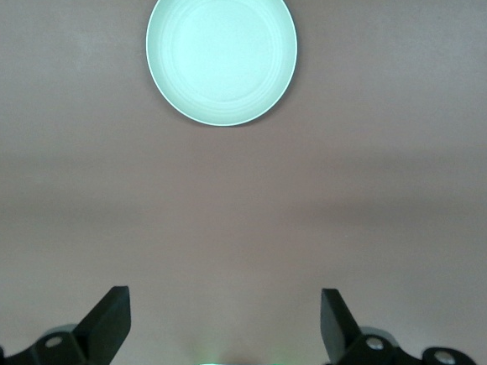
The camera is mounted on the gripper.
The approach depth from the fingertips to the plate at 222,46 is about 37.0 cm.
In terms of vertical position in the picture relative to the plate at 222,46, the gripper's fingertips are further down.
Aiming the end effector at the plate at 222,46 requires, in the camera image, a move up.
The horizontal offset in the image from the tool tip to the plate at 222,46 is 2.8 cm left.
